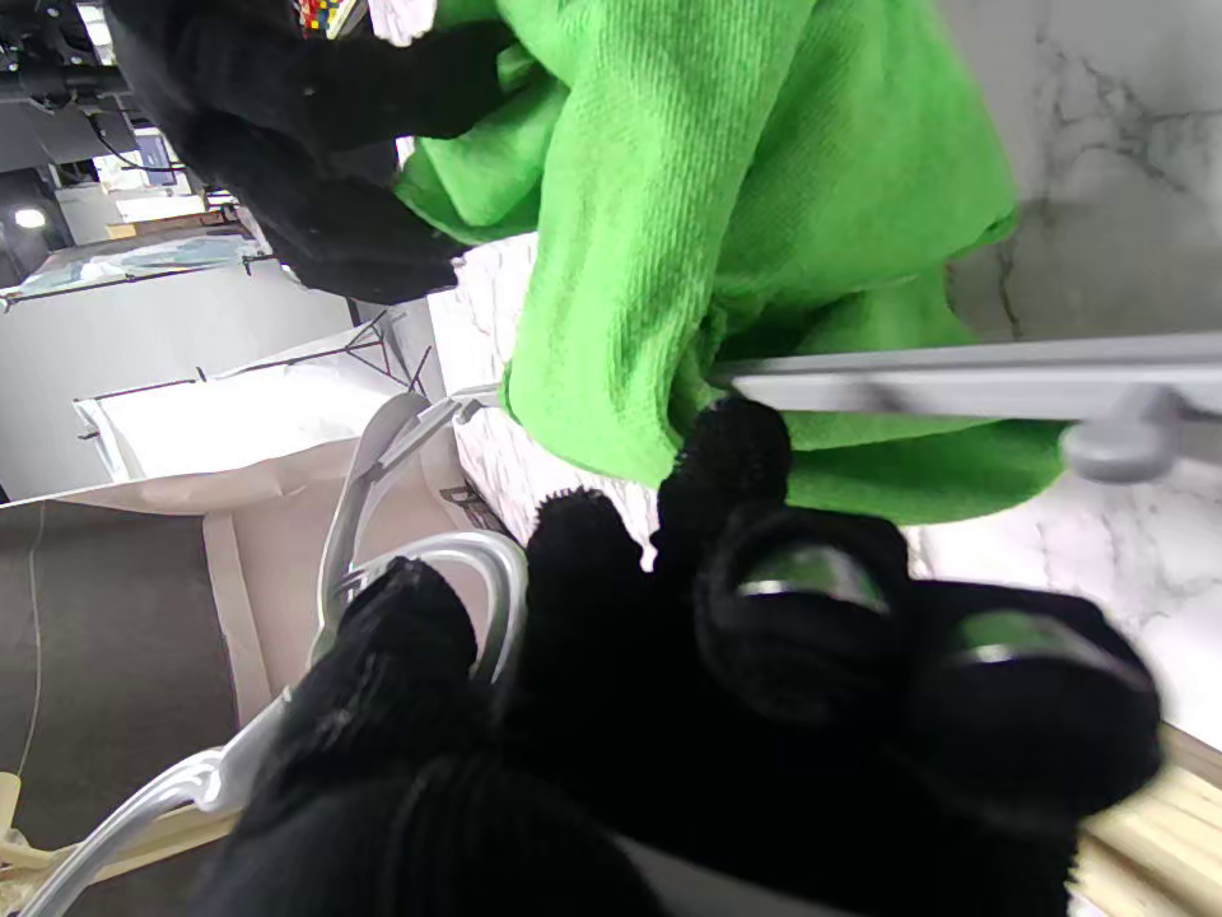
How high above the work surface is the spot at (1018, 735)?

0.170m.

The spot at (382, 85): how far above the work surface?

0.171m.

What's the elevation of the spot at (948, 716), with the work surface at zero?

0.173m.

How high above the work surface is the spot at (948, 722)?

0.173m.

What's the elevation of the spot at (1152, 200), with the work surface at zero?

0.000m.

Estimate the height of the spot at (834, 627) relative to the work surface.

0.176m.

